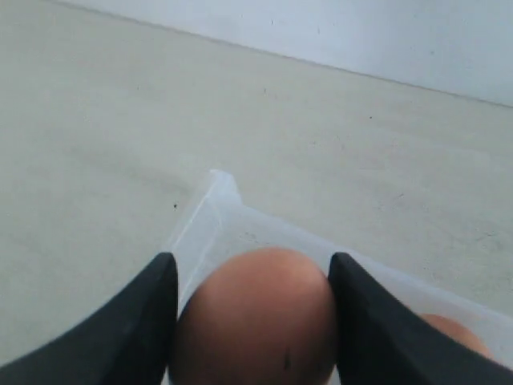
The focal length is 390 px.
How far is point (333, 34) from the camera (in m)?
0.404
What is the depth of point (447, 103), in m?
0.397
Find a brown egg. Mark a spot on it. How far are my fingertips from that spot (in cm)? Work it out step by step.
Where the fingertips would meet: pixel (253, 280), depth ≈ 12.0 cm
Brown egg: pixel (257, 325), depth ≈ 9.1 cm
Forward = object depth − fingertip depth = 9.1 − 12.0 = -2.9 cm
Right of the fingertips ≈ 0.1 cm
Down from the fingertips ≈ 0.2 cm
Total distance = √(forward² + right² + down²) = √((-2.9)² + 0.1² + 0.2²) = 2.9 cm
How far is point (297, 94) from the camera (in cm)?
43.2
